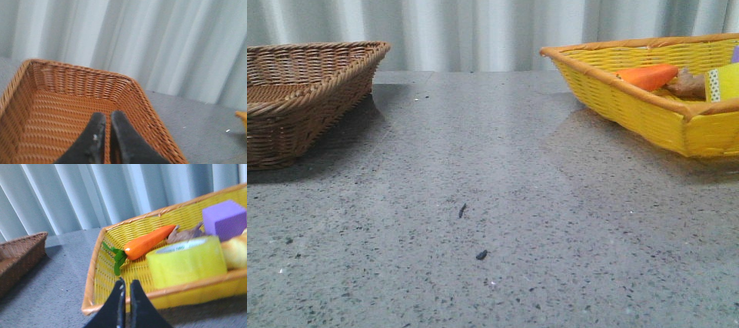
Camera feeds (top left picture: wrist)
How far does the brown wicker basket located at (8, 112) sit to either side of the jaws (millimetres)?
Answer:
Maybe 126 mm to the left.
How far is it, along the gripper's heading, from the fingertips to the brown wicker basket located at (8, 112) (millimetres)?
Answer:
Something like 186 mm.
